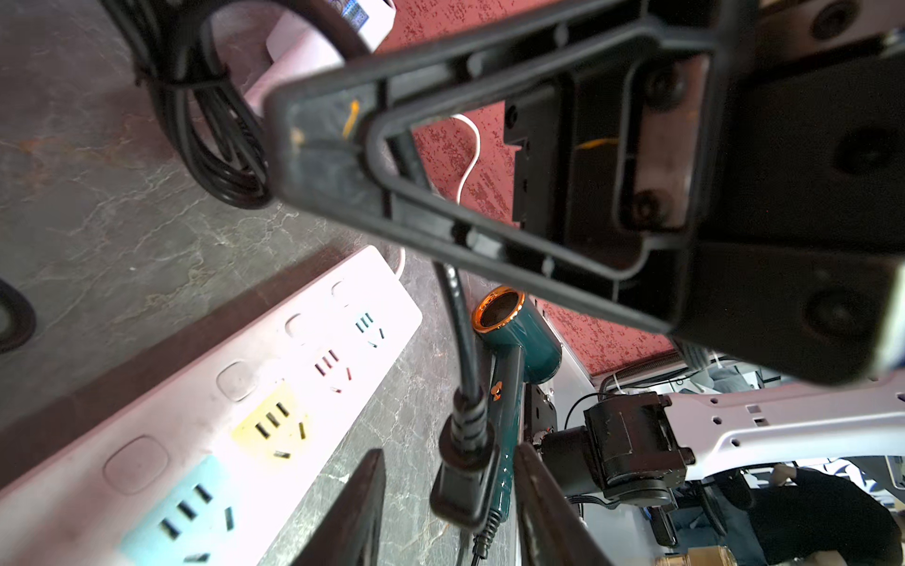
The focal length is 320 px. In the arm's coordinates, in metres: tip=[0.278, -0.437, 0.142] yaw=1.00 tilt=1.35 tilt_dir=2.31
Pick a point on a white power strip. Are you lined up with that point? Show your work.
White power strip: at (186, 406)
Going straight down, the gripper lands at: (449, 460)
Gap right in the image ≈ -0.053 m
Gap up in the image ≈ 0.027 m
Image right, in the arm's axes = (cos(yaw), sin(yaw)) = (cos(1.00), sin(1.00)) = (0.540, 0.841)
Image up, in the arm's axes = (-sin(yaw), cos(yaw)) = (-0.841, 0.540)
Move = gap right · image right + gap up · image up = -0.053 · (0.540, 0.841) + 0.027 · (-0.841, 0.540) = (-0.051, -0.030) m
Target = tip + move = (0.278, -0.437) + (-0.051, -0.030) = (0.227, -0.467) m
Length of the move = √((-0.051)² + (-0.030)²) = 0.059 m
Lined up (within 0.02 m)? 0.059 ≥ 0.02, so no
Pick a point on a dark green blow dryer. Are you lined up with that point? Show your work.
Dark green blow dryer: at (518, 343)
Going straight down, the gripper lands at: (449, 460)
Gap right in the image ≈ 0.215 m
Gap up in the image ≈ 0.178 m
Image right, in the arm's axes = (cos(yaw), sin(yaw)) = (cos(1.00), sin(1.00)) = (0.540, 0.841)
Image up, in the arm's axes = (-sin(yaw), cos(yaw)) = (-0.841, 0.540)
Move = gap right · image right + gap up · image up = 0.215 · (0.540, 0.841) + 0.178 · (-0.841, 0.540) = (-0.034, 0.277) m
Target = tip + move = (0.278, -0.437) + (-0.034, 0.277) = (0.244, -0.160) m
Length of the move = √((-0.034)² + 0.277²) = 0.279 m
Lined up (within 0.02 m)? 0.279 ≥ 0.02, so no
